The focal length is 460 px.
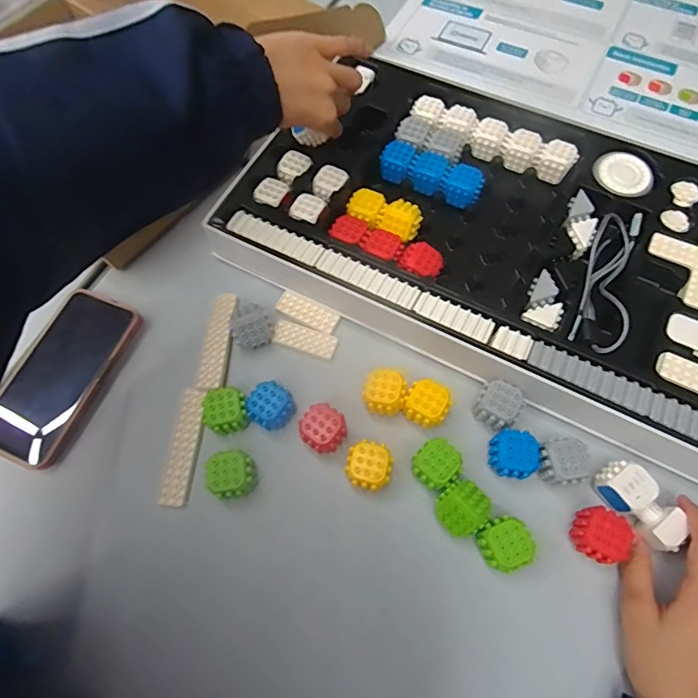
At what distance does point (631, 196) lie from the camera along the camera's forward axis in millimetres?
445

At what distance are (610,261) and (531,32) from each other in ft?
1.210

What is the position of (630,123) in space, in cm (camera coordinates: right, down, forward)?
(33.0, -26.5, 53.4)

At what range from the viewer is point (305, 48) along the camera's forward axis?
0.369 meters

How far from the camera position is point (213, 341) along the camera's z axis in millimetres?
436

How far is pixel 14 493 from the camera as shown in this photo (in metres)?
0.394

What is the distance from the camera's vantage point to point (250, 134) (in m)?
0.365

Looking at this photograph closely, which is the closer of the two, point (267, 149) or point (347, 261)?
point (347, 261)

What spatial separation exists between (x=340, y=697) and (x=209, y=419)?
0.236m

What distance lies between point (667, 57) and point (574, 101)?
0.149 metres

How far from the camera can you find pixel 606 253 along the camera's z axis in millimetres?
446

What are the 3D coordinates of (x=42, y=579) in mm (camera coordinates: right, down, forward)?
(-253, 191, 376)

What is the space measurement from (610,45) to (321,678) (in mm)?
772

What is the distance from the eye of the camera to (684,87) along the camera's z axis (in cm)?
54.6

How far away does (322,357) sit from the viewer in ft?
1.430

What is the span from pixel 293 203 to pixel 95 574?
1.228 ft

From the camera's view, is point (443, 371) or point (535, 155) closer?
point (443, 371)

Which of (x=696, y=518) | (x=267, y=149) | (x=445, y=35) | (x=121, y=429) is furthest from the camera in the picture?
(x=445, y=35)

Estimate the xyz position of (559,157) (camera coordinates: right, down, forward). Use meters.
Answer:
(0.219, -0.199, 0.472)

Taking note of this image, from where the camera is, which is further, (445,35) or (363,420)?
(445,35)

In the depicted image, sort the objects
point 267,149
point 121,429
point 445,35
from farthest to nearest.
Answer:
point 445,35 > point 267,149 > point 121,429

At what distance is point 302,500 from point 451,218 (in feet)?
1.061

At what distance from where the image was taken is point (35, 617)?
0.361 meters
